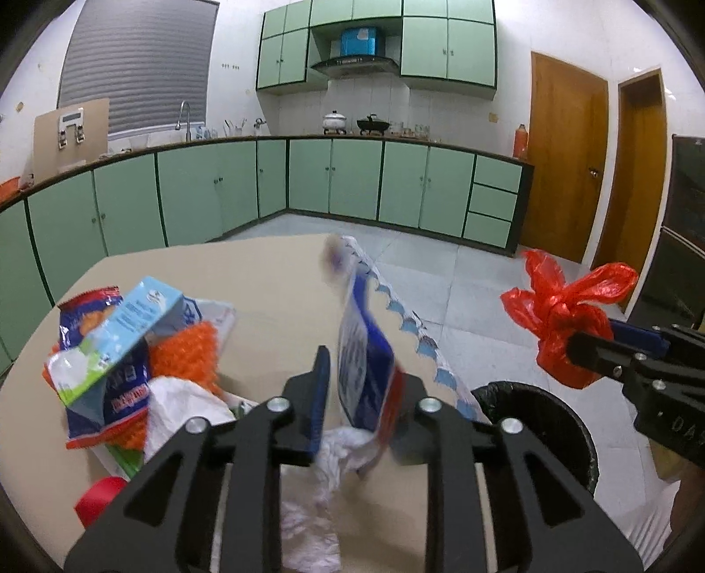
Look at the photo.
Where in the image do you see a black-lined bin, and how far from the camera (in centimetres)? (542, 423), 42 cm
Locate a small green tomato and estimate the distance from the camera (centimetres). This image doesn't seem to have a small green tomato in it.
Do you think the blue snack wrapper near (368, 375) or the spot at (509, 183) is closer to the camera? The blue snack wrapper near (368, 375) is nearer the lens.
